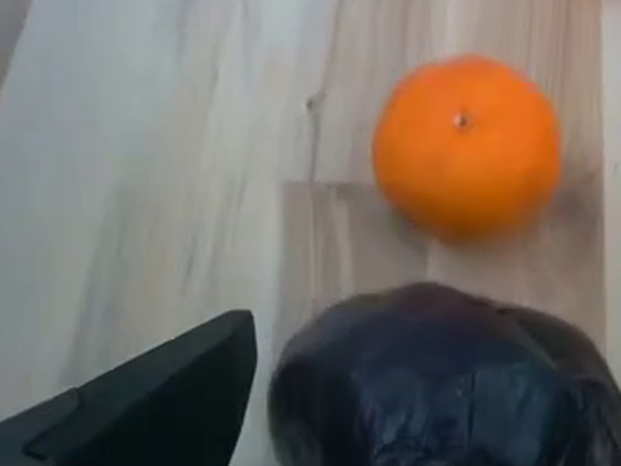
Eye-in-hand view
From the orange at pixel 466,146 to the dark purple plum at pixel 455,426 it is 6.4 cm.
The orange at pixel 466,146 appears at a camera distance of 13.1 cm.
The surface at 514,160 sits 12.9 cm from the camera.
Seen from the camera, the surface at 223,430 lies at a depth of 9.5 cm.
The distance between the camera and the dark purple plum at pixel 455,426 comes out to 8.8 cm.
